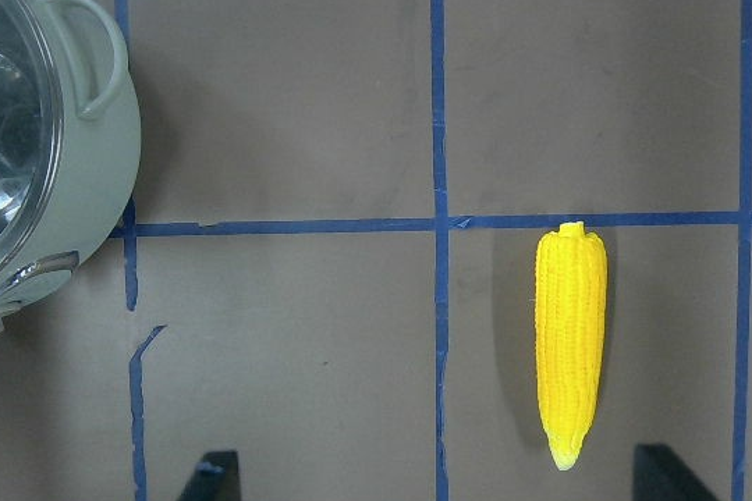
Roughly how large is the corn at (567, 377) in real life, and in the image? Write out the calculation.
Real span ~ 18.7 cm
Edges: (565, 469), (573, 223)
Span in the image = sqrt((573 - 565)**2 + (469 - 223)**2) = 246 px
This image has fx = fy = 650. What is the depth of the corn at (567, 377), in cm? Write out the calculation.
Depth = focal length * real span / span in the image = 650 * 18.7 / 246 = 49.4 cm
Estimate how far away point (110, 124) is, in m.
0.413
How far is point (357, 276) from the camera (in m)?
0.505
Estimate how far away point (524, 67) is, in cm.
49.2
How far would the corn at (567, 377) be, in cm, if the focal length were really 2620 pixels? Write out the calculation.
Depth = focal length * real span / span in the image = 2620 * 18.7 / 246 = 199.2 cm
